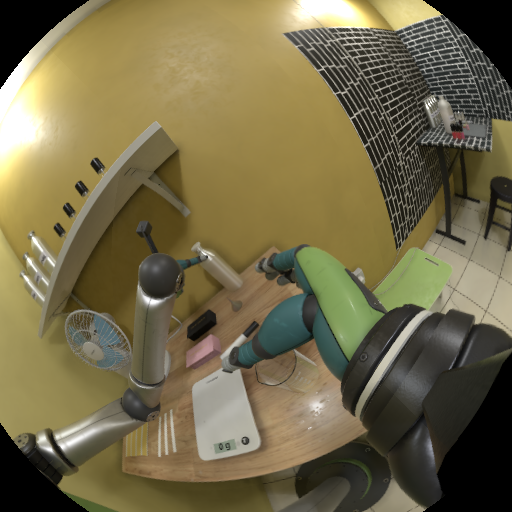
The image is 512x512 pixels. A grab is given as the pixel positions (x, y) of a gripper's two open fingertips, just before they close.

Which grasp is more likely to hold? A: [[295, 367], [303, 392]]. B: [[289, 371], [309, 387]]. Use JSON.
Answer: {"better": "B", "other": "slips"}

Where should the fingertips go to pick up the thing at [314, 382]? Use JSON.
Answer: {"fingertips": [[289, 396], [306, 350]]}

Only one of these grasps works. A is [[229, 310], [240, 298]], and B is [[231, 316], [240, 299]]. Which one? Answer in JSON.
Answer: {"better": "A", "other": "slips"}

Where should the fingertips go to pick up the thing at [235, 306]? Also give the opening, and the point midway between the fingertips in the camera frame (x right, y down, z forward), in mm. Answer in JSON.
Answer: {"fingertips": [[231, 312], [239, 295]], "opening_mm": 61, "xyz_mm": [-63, 146, 547]}

